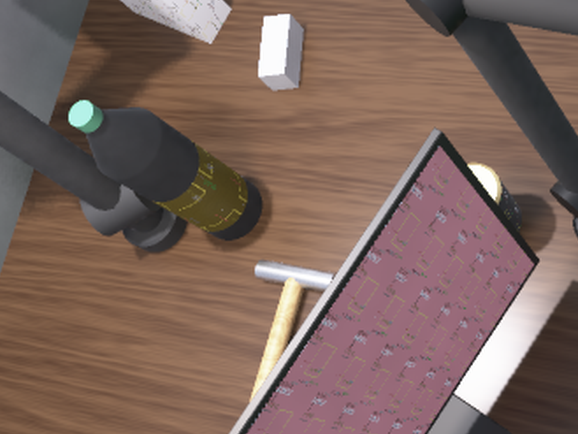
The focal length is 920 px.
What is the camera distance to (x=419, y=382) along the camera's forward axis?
0.90 meters

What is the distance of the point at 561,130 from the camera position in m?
0.82

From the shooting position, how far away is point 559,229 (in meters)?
1.07

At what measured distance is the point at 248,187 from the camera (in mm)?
1255

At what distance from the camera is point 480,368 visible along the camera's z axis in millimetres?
1064

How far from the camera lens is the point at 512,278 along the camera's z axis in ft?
3.14

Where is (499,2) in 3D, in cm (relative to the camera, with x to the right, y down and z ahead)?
(15.3, -15.7, 66.0)

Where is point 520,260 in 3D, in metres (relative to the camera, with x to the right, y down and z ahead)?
(0.244, 0.046, 0.951)

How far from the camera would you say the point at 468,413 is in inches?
41.06

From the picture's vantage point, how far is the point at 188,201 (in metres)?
1.16

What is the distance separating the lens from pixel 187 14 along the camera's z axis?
1.35m

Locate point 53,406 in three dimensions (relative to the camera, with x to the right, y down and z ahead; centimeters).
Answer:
(-31.2, 25.9, 132.4)
